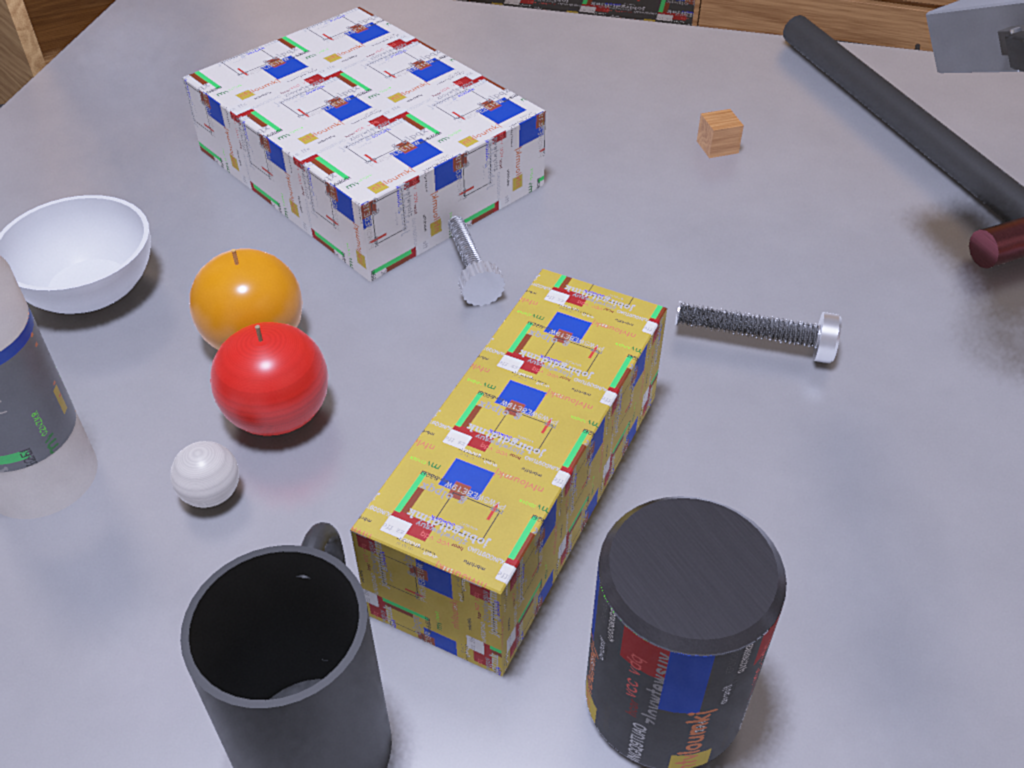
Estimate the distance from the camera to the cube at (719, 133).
Approximately 77.8 centimeters.
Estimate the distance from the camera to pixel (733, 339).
Approximately 65.2 centimeters.
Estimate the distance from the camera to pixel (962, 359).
Approximately 64.0 centimeters.
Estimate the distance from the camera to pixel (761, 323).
Approximately 63.4 centimeters.
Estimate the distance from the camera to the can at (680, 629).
Approximately 38.5 centimeters.
